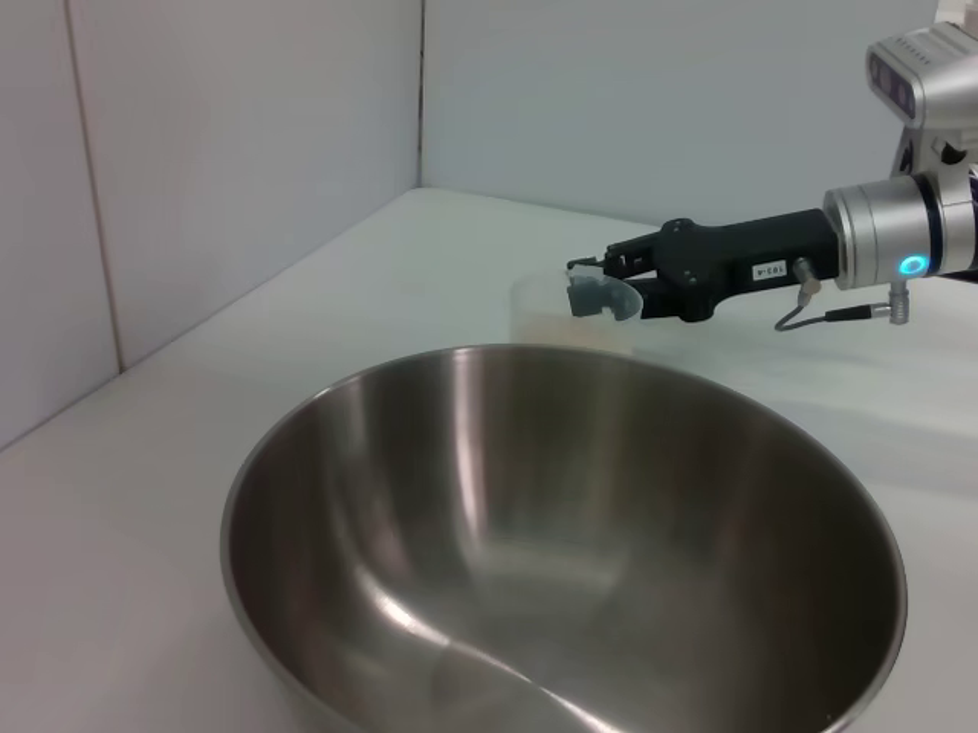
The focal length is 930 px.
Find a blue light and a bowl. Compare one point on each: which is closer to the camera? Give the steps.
Blue light: at (914, 266), depth ≈ 48.6 cm
Bowl: at (486, 538), depth ≈ 40.3 cm
Compare the depths: 40.3 < 48.6
Closer to the camera: bowl
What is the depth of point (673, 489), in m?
0.387
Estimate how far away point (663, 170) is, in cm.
78.6
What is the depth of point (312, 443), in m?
0.352
